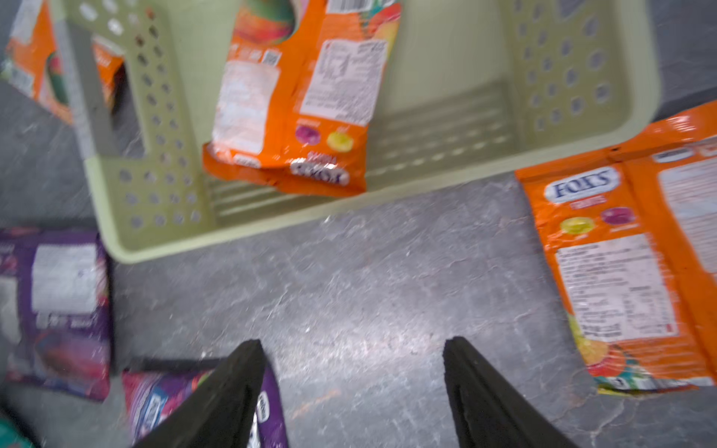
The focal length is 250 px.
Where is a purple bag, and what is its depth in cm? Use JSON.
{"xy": [56, 321], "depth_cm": 24.0}
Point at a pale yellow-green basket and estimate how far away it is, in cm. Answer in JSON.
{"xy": [519, 83], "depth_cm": 18.3}
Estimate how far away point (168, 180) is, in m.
0.194
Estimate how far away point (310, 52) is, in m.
0.185
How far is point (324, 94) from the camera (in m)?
0.177
